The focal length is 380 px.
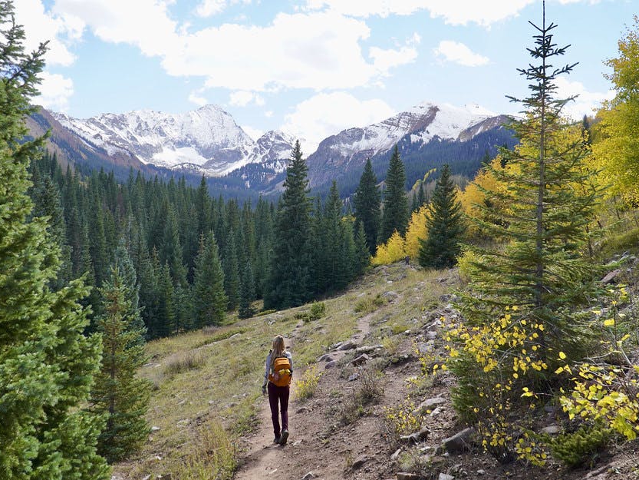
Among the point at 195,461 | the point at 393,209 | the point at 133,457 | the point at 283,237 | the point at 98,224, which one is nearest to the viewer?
the point at 195,461

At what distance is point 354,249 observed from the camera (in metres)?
46.4

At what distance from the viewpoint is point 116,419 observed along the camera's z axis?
10.6 meters

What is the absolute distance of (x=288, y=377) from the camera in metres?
8.70

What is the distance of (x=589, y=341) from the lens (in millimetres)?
6623

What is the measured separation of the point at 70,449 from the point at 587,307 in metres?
9.17

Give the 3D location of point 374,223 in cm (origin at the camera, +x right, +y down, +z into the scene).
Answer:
(830, -253, 5774)

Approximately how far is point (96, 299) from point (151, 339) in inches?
355

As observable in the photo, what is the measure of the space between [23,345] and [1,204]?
1959 mm

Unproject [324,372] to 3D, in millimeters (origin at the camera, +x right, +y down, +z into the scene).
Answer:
(154, 4468, 12895)

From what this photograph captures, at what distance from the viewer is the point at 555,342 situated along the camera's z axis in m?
6.62

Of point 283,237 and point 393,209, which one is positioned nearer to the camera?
point 283,237

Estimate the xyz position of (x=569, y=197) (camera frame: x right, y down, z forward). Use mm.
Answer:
(4476, -755, 6933)

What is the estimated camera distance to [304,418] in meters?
9.89

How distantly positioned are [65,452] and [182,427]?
7277mm

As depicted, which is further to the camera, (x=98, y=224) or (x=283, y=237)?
(x=98, y=224)

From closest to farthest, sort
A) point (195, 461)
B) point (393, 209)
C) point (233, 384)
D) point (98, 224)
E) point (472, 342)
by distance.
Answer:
point (472, 342)
point (195, 461)
point (233, 384)
point (393, 209)
point (98, 224)

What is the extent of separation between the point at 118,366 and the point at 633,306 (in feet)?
40.5

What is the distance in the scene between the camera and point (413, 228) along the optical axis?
42.4 meters

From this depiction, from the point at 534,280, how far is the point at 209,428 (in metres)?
8.94

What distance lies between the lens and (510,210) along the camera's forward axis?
7.92 m

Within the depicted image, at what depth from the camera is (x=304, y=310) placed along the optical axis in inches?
1183
